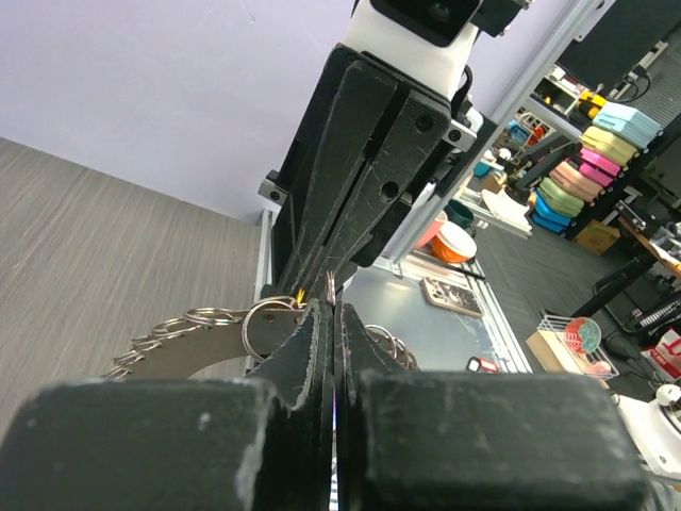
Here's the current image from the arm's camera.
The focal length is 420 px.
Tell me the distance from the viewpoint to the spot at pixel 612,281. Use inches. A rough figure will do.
approx. 121 in
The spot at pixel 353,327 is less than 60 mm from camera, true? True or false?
false
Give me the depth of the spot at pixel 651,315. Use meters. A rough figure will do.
approx. 3.45 m
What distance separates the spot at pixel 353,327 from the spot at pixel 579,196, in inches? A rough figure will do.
approx. 191 in
